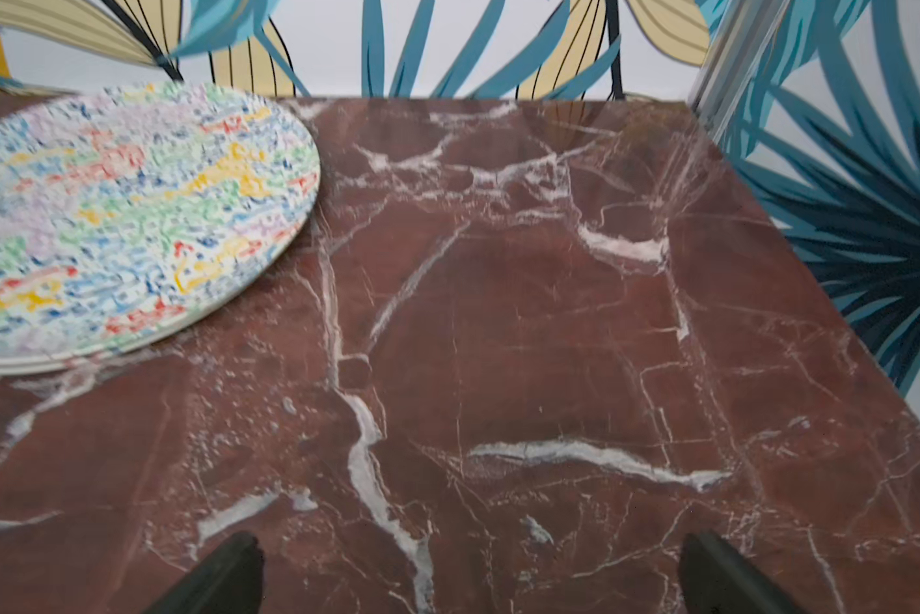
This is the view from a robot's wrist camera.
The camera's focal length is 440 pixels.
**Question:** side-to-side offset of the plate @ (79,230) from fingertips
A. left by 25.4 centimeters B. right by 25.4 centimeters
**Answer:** A. left by 25.4 centimeters

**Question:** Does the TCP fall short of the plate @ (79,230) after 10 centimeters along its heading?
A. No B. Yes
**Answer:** B. Yes

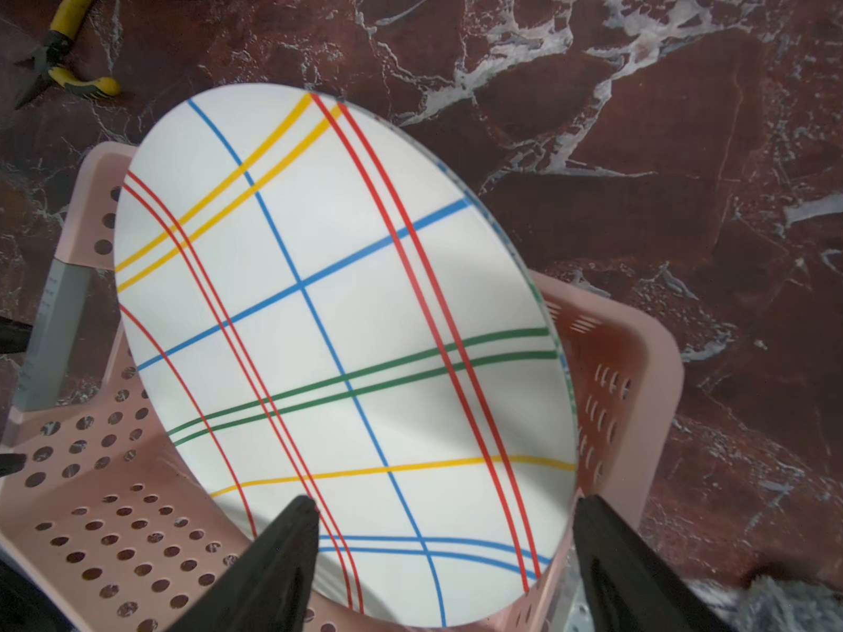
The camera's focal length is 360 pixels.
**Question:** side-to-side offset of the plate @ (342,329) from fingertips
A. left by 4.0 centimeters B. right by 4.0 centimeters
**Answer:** A. left by 4.0 centimeters

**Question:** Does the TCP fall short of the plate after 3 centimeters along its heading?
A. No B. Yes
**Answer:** B. Yes

